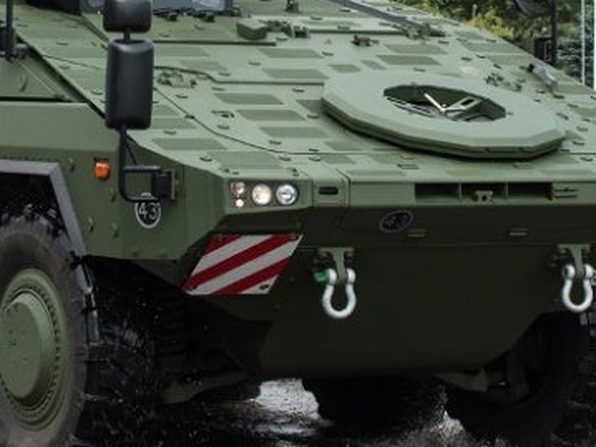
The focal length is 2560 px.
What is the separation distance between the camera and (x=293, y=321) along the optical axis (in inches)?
383

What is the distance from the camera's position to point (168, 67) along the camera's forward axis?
407 inches

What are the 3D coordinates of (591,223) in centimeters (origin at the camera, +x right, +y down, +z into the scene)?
(114, 0, 992)

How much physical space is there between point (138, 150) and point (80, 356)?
0.88 m

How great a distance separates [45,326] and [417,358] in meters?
1.46

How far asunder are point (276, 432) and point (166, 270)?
2.58m

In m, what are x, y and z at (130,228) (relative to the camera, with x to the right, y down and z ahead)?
(-0.61, 0.02, 9.38)

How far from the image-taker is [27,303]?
1006 cm

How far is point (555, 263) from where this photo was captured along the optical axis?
9.96 m

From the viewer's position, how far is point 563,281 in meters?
10.0

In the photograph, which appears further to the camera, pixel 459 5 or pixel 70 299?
pixel 459 5

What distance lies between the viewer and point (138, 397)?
9.75 meters

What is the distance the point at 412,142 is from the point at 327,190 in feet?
2.24

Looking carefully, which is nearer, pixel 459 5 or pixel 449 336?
pixel 449 336

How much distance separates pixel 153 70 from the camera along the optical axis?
9619 millimetres

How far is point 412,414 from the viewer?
11890 millimetres

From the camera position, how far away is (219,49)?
10.8 m

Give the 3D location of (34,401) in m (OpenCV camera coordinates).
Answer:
(-1.03, 0.69, 10.06)

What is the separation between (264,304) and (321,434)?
7.65 feet

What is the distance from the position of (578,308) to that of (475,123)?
82 centimetres
